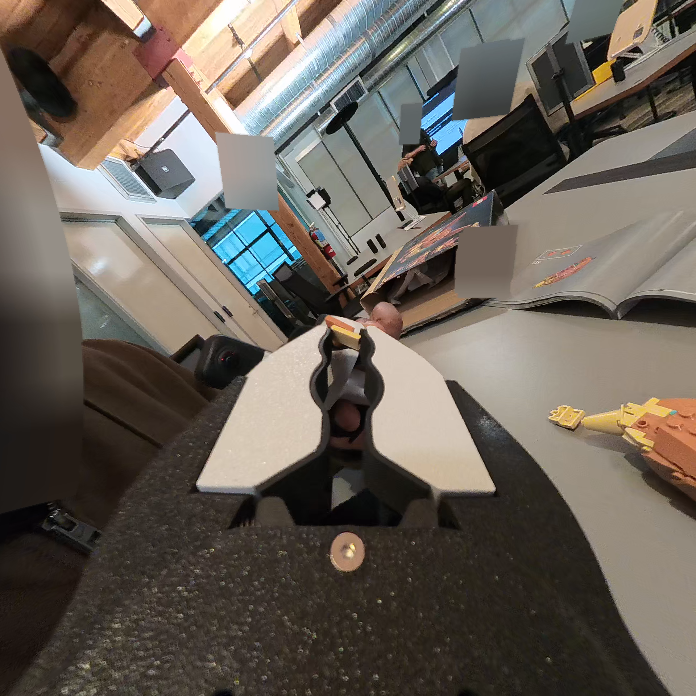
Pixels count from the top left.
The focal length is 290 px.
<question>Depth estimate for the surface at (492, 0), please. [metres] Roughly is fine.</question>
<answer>Approximately 4.84 m.</answer>
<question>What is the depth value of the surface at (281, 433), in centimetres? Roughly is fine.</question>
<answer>I'd estimate 8 cm.</answer>
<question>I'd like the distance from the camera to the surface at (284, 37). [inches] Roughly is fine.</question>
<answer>About 154 in from the camera.</answer>
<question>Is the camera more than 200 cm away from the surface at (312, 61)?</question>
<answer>Yes.</answer>
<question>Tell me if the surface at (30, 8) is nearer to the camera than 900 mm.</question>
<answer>No.</answer>
